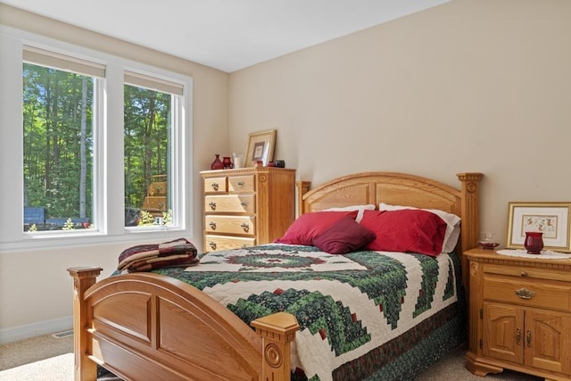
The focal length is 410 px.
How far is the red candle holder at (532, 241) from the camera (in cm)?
243.2
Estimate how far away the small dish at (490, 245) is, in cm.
272.1
